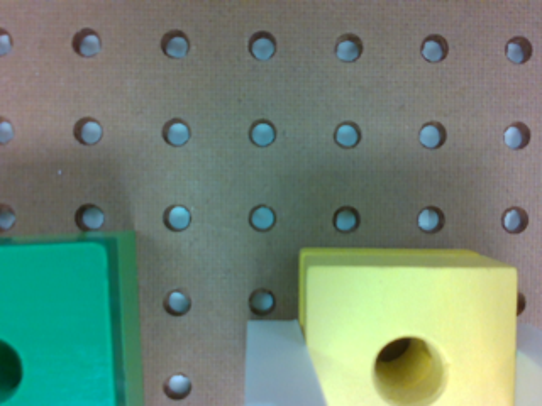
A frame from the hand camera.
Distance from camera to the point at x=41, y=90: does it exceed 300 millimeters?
No.
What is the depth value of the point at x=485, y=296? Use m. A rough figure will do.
Depth: 0.12 meters.
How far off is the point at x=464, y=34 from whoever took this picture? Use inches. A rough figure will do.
Approximately 6 inches.
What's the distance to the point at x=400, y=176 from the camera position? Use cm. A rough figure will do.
About 16 centimeters from the camera.
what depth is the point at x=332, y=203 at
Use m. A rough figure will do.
Its depth is about 0.16 meters.
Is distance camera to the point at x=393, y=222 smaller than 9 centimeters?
No.
